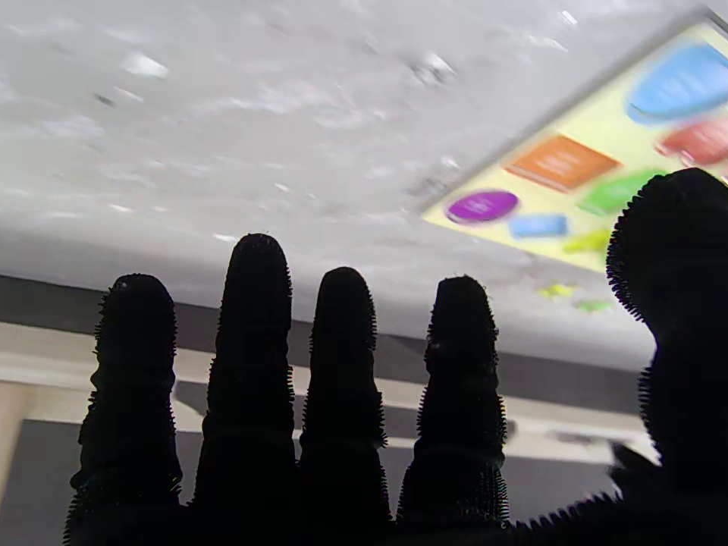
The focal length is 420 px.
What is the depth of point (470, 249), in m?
0.366
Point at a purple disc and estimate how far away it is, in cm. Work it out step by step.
Position in the image: (480, 207)
Edges: (447, 212), (518, 201)
Apparent span = √((518 - 447)² + (212 - 201)²) = 72 px
Actual span ≈ 4.8 cm
Distance from the camera = focal length × actual span / apparent span = 420 × 4.8 / 72 = 28.0 cm
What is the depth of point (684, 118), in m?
0.206
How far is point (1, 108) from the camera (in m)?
0.218
